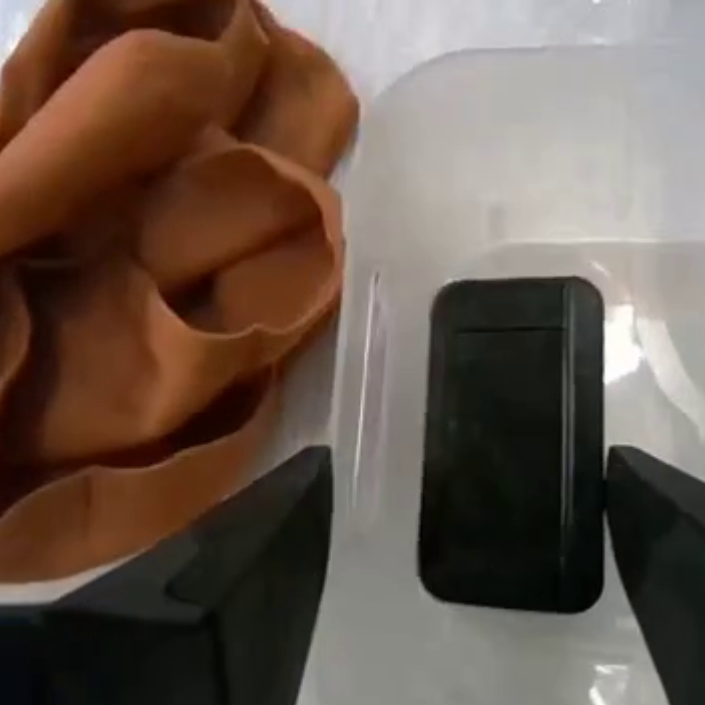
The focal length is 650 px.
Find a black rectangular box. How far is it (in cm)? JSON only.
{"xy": [511, 441], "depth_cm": 11.2}
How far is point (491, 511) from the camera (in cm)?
11.0
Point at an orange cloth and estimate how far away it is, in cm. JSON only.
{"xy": [75, 301], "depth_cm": 18.7}
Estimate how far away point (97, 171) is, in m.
0.174
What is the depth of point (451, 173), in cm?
22.2
